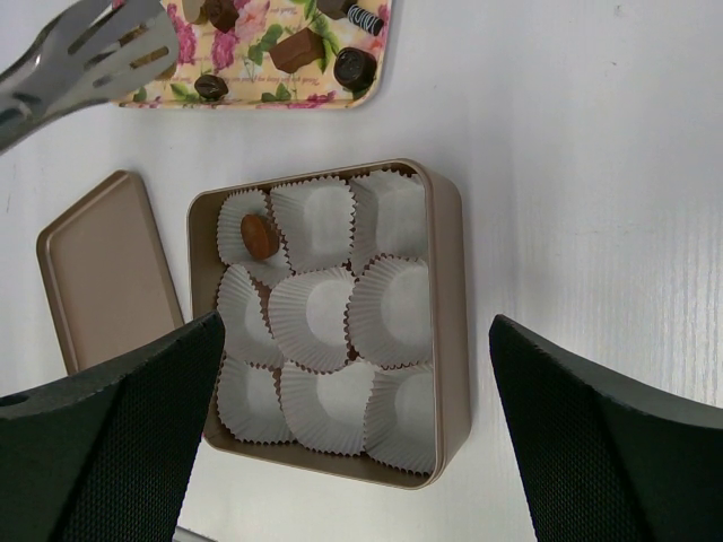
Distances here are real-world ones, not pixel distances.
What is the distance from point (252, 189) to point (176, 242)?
0.441 ft

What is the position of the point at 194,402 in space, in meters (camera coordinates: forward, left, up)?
(0.124, 0.047, -0.037)

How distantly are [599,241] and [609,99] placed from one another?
76 millimetres

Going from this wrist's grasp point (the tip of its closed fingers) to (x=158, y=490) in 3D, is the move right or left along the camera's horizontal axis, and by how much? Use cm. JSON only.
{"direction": "left", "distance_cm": 4.5}

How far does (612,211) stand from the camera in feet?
0.78

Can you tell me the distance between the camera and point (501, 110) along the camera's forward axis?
0.26m

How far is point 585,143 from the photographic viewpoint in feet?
0.80

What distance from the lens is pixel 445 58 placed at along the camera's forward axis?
0.913ft

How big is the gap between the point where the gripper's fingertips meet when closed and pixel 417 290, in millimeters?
144

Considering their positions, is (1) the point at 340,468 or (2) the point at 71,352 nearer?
(1) the point at 340,468

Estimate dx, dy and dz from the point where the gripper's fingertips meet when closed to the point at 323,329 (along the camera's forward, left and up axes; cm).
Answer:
(17.4, 2.6, -2.5)

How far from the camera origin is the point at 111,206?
44.5cm

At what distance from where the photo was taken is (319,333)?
32.5cm

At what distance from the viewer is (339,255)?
1.022ft

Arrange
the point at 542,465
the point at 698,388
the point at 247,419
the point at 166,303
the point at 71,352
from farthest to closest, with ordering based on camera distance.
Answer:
the point at 71,352 → the point at 166,303 → the point at 247,419 → the point at 698,388 → the point at 542,465

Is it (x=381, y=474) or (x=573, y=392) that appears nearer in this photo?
(x=573, y=392)

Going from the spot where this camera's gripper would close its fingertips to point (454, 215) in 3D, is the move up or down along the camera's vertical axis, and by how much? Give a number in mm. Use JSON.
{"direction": "up", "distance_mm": 50}

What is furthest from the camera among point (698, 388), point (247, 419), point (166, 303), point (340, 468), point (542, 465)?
point (166, 303)

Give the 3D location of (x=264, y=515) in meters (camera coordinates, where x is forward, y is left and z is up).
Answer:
(0.364, 0.082, -0.204)

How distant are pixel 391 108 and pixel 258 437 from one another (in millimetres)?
250

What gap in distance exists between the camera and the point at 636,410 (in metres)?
0.07

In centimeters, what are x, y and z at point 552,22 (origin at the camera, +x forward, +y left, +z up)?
(24.8, -10.7, 14.1)

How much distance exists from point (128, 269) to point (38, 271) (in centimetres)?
17.0

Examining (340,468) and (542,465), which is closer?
(542,465)

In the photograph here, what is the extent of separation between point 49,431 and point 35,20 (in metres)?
0.62

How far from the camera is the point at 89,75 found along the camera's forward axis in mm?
204

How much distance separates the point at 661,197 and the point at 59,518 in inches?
10.59
